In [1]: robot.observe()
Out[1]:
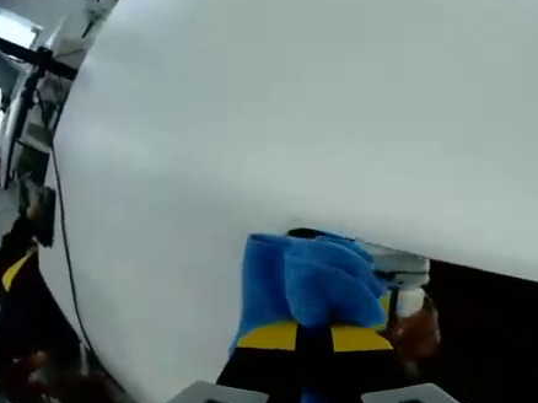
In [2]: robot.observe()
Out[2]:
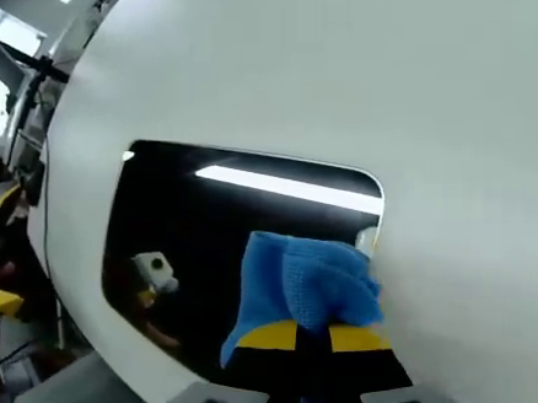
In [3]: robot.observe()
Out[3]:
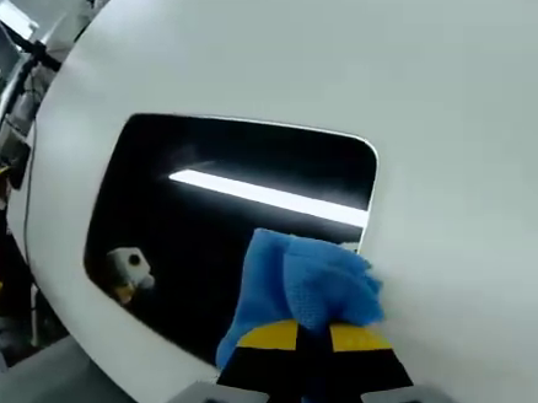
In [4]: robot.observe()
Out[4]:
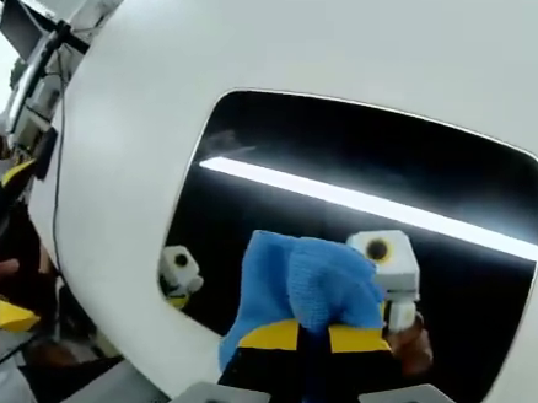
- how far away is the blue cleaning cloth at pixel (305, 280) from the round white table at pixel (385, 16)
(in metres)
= 0.197
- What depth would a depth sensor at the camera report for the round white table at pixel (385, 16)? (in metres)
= 0.149
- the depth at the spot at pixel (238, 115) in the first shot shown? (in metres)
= 0.172
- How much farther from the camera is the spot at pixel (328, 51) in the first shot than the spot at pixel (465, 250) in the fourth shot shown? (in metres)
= 0.046
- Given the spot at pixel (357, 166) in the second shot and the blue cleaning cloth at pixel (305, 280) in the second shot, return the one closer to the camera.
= blue cleaning cloth at pixel (305, 280) in the second shot
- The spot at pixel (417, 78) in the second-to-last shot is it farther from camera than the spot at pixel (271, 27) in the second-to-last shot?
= No.
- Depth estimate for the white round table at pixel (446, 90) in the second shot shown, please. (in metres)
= 0.118
